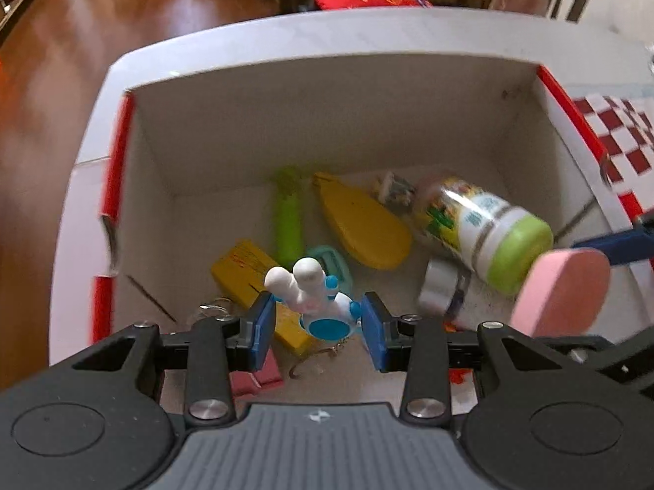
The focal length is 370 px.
> If a grayscale depth render shows close things white and distant things black, which would be blacker, the pink heart or the green tube?
the green tube
> Sorting items by how far they are from the camera, farthest first, does the green tube come after the pink heart?
no
> Exchanging the green tube with the pink heart, does the green tube travel toward the image's right or left side?
right
> In a left-right mirrored copy of the photo, which side of the green tube is the pink heart on, left or right?
left
